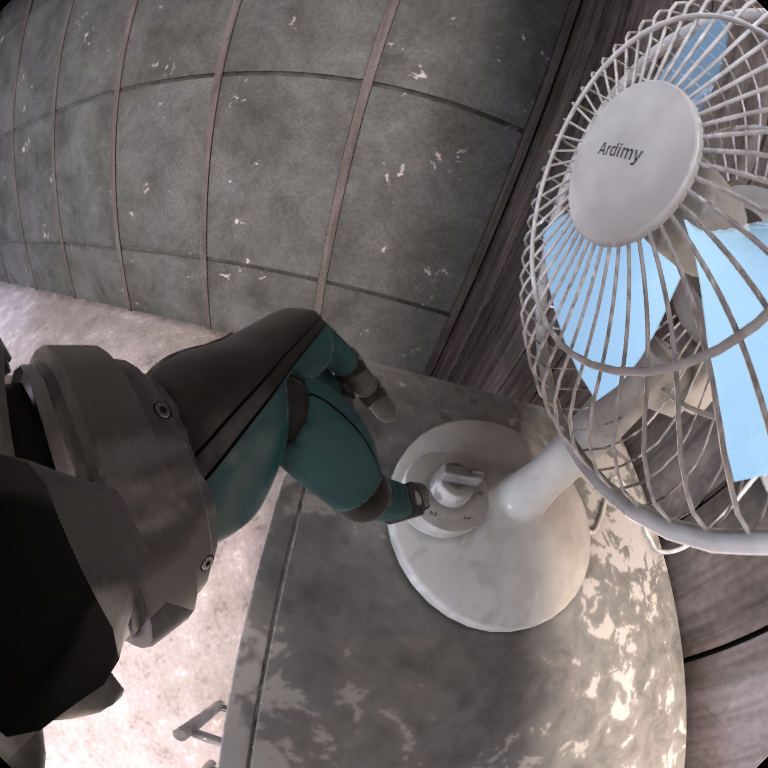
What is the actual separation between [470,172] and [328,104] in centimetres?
59.8

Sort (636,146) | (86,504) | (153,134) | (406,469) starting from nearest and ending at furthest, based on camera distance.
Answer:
(86,504)
(636,146)
(406,469)
(153,134)

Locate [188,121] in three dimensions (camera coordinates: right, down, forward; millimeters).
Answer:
(-827, -1111, 860)

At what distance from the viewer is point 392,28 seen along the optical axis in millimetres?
634

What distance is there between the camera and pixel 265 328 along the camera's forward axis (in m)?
0.098

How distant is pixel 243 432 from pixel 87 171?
2.120 metres

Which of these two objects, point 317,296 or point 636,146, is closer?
point 636,146

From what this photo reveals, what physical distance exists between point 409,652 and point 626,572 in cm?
25.2

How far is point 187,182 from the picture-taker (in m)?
1.056

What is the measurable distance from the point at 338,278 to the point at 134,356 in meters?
1.135

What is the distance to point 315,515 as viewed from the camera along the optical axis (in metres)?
0.226

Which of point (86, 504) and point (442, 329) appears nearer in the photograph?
point (86, 504)

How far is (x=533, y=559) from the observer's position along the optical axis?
204 mm

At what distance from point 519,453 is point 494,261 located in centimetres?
105.1

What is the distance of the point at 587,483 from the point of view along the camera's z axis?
0.315 metres

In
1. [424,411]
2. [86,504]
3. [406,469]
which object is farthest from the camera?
[424,411]

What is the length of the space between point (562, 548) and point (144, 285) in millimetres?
2051

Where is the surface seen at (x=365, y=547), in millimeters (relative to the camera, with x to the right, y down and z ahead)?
(-14, 121, 217)

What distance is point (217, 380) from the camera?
0.065 m

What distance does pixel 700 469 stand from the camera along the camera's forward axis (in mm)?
245

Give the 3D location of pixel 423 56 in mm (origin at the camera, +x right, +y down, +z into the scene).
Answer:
(139, -1156, 710)

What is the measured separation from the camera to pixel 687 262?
8.5 centimetres

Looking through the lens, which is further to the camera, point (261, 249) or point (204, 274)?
point (204, 274)
